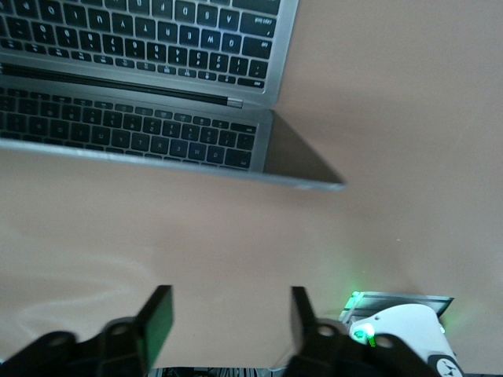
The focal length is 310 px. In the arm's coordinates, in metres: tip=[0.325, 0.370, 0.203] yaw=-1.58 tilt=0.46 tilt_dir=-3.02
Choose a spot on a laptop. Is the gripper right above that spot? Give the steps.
Laptop: at (158, 82)
Going straight down, the gripper lands at: (229, 141)
Error right in the image ≈ -0.064 m
Error up in the image ≈ 0.069 m
Image right, in the arm's axes = (cos(yaw), sin(yaw)) = (cos(-1.58), sin(-1.58)) = (-0.009, -1.000)
Image up, in the arm's axes = (-sin(yaw), cos(yaw)) = (1.000, -0.009)
Move = error right × image right + error up × image up = -0.064 × (-0.009, -1.000) + 0.069 × (1.000, -0.009) = (0.070, 0.063) m
New position = tip + move = (0.325, 0.370) + (0.070, 0.063) = (0.395, 0.433) m
Length of the move = √(0.070² + 0.063²) = 0.094 m
Lined up (within 0.02 m)? 0.094 ≥ 0.02, so no
